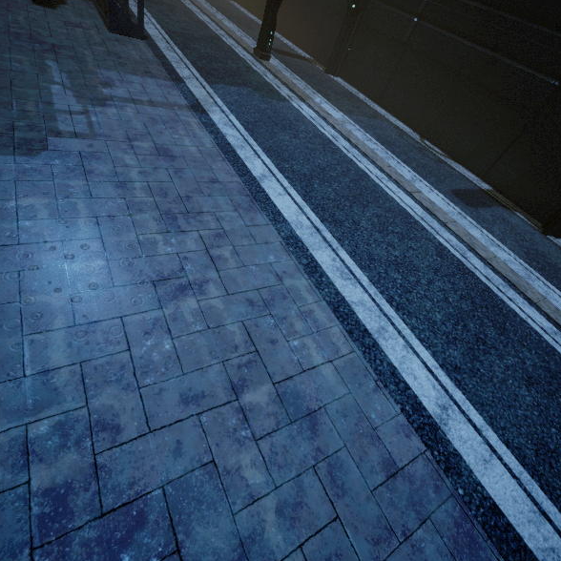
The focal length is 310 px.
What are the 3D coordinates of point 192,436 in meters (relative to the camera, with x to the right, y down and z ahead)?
(-0.78, 1.38, 2.67)

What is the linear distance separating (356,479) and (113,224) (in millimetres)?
4107

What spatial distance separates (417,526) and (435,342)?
242 cm

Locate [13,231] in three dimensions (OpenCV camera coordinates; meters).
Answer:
(-3.10, -0.57, 3.45)

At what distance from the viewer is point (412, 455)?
10.6 feet

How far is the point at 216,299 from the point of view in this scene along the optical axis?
148 inches

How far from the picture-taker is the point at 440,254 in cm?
641

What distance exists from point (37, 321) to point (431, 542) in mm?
4170

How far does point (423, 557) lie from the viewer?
8.71ft

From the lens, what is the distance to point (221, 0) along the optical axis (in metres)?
20.8

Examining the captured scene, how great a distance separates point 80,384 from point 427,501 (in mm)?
3421

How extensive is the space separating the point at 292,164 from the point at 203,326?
4.93 meters

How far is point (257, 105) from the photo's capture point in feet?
29.3

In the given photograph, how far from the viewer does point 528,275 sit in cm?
708

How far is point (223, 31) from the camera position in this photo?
14.5 meters

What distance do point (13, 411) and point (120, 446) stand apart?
876mm

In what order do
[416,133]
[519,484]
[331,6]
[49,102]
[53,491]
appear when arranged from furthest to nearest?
1. [331,6]
2. [416,133]
3. [49,102]
4. [519,484]
5. [53,491]

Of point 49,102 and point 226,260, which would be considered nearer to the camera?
point 226,260

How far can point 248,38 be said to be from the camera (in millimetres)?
14993

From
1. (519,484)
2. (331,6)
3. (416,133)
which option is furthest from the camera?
(331,6)

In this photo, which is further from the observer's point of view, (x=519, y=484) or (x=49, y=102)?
(x=49, y=102)

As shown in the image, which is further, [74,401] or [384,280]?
[384,280]

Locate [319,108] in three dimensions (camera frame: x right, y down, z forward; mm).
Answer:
(1335, -6005, 10693)
